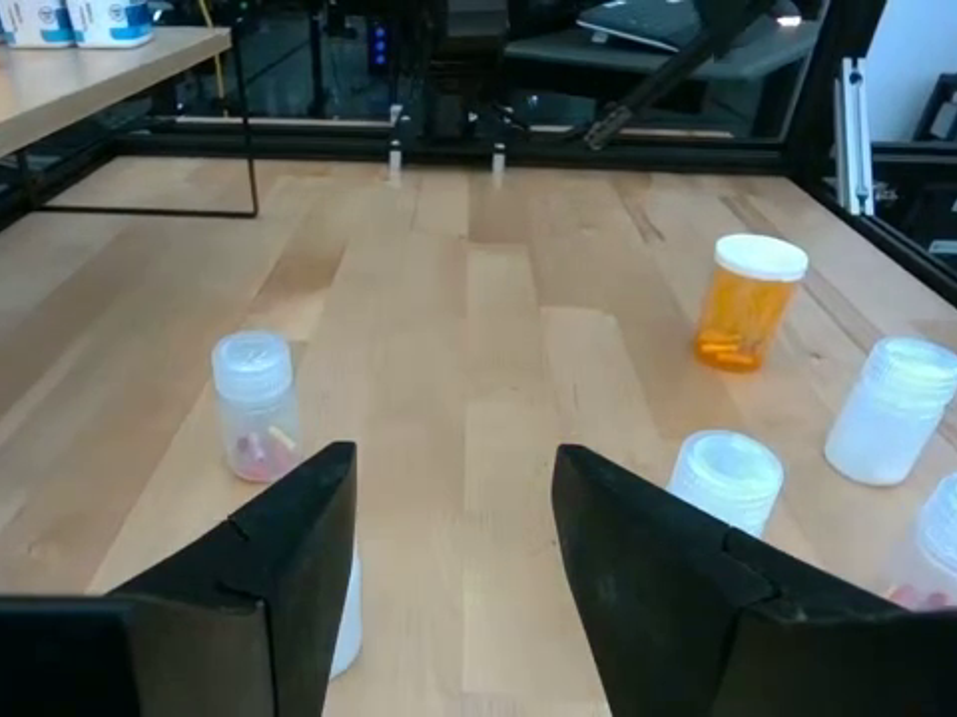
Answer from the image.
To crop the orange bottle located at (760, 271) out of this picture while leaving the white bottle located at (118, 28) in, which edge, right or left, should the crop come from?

Right.

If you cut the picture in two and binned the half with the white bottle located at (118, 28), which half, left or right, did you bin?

Left.

